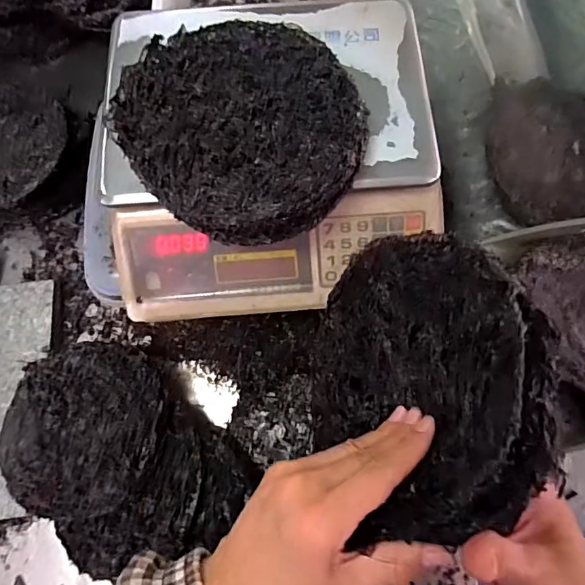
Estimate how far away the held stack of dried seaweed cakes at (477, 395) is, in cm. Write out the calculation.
Opposite edges: (434, 233), (434, 545)
Actual span ≈ 20.5 cm
Span in the image = 545 - 233 = 312 px
Focal length ≈ 480 px
Depth = focal length · actual span / span in the image = 480 · 20.5 / 312 = 31.5 cm
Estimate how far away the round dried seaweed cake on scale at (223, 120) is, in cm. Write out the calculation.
Opposite edges: (111, 131), (368, 131)
Actual span ≈ 23.4 cm
Span in the image = 368 - 111 = 257 px
Depth = focal length · actual span / span in the image = 480 · 23.4 / 257 = 43.7 cm
